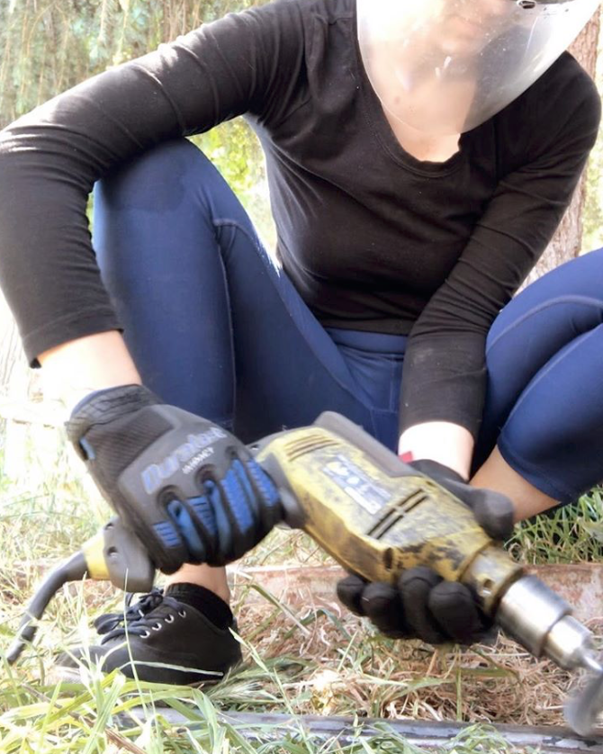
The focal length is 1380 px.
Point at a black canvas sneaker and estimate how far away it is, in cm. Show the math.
Pixel: (159, 643)
Edge pixels: (62, 654), (238, 643)
Apparent size = sqrt((238 - 62)^2 + (654 - 643)^2) = 176 px
Physical size ≈ 17.8 cm
Depth = focal length * physical size / apparent size = 1380 * 17.8 / 176 = 139.6 cm
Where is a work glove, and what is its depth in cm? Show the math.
Pixel: (173, 477)
Edge pixels: (79, 403), (257, 542)
Apparent size = sqrt((257 - 79)^2 + (542 - 403)^2) = 226 px
Physical size ≈ 19.1 cm
Depth = focal length * physical size / apparent size = 1380 * 19.1 / 226 = 116.6 cm
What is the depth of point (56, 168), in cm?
130.0
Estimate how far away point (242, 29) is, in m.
1.432
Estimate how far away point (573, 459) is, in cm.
146.3
